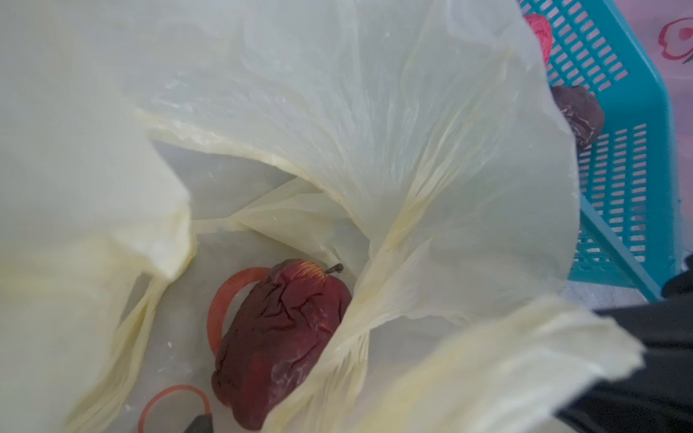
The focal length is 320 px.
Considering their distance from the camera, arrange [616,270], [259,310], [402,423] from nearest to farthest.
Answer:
[402,423] → [259,310] → [616,270]

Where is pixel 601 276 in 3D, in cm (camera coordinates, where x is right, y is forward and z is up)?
(18.5, 26.5, -4.3)

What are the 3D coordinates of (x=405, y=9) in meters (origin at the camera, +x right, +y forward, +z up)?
(0.018, 0.113, 0.062)

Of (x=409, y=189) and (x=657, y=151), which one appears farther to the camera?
(x=657, y=151)

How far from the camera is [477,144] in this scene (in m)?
0.123

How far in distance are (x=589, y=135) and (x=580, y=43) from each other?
0.304 ft

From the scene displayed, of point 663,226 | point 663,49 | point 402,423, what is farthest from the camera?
point 663,49

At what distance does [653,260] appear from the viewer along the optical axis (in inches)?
11.17

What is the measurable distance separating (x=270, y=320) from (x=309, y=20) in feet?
0.376

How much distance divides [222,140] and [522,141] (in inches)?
4.00

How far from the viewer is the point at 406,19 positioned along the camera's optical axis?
114 millimetres

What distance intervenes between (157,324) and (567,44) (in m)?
0.452

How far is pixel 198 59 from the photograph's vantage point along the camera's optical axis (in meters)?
0.091

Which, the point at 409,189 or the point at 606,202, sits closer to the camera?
the point at 409,189

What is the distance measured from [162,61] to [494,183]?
0.113m

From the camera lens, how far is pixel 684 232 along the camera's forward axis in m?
0.384

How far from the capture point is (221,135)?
0.102m

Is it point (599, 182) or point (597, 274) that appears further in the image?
point (599, 182)

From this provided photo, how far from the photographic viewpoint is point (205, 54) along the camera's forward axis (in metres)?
0.092

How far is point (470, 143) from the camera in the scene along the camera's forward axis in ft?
0.405

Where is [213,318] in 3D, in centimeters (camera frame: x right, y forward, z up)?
(-7.5, 16.8, -5.4)

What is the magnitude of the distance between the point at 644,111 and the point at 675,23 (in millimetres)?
187

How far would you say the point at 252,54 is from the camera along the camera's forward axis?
0.325 feet
